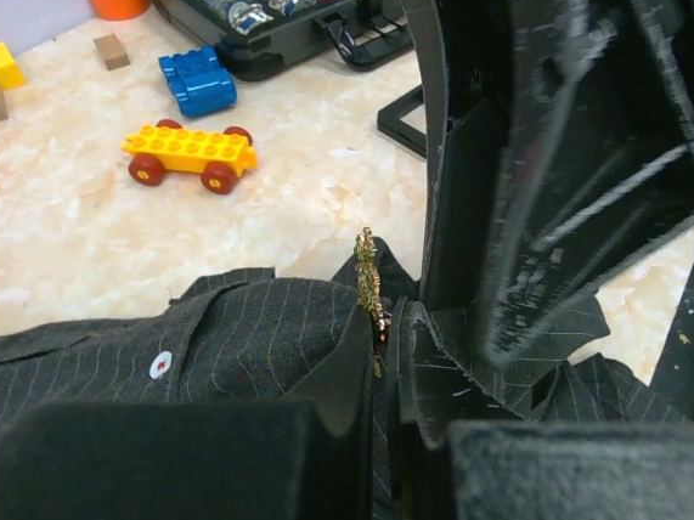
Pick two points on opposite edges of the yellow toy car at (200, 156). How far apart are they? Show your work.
Actual size ≈ 11.7 cm
Opposite edges: (121, 148), (257, 163)
Apparent size = √((257 − 121)² + (163 − 148)²) = 137 px
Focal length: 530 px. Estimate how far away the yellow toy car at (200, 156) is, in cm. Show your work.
Depth = focal length × actual size ÷ apparent size = 530 × 11.7 ÷ 137 = 45.3 cm
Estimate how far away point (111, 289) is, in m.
0.387
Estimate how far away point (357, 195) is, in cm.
45.2
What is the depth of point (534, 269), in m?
0.152
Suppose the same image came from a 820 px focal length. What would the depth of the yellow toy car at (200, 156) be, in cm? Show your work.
Depth = focal length × actual size ÷ apparent size = 820 × 11.7 ÷ 137 = 70.0 cm
